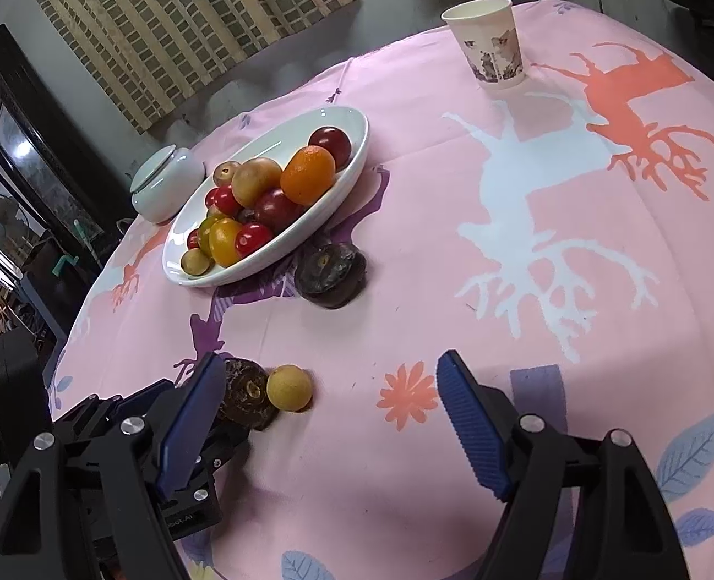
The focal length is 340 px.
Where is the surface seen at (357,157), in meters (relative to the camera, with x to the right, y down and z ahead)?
(0.001, -0.100, 0.242)

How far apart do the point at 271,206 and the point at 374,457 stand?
0.618 feet

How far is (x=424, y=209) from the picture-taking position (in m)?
0.228

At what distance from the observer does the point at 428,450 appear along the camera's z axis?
13.9cm

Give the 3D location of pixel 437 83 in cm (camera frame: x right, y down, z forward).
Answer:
(9.5, -22.9, 32.1)

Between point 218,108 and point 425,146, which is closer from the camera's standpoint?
point 425,146

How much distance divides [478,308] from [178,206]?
1.555 ft

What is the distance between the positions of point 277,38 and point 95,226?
1.210 metres

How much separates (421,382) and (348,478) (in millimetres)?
59

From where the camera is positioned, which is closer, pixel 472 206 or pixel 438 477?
pixel 438 477

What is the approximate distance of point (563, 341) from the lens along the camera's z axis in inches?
5.30

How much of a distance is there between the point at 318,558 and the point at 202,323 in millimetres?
211

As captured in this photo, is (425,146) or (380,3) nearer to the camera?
(425,146)

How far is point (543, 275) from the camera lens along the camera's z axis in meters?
0.157

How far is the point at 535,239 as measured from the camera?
170 millimetres

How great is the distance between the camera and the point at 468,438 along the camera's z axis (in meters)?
0.092

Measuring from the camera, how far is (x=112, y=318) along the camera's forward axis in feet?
1.227

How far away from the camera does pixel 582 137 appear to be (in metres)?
0.183

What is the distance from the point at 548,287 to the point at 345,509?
14.7 cm

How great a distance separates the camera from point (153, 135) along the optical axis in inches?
42.69

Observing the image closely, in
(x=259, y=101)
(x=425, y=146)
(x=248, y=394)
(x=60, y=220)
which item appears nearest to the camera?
(x=248, y=394)

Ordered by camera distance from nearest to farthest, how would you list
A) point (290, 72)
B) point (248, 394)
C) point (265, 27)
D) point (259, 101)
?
point (248, 394)
point (265, 27)
point (290, 72)
point (259, 101)

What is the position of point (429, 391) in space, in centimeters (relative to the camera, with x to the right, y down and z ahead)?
(3.5, 4.9, 15.6)
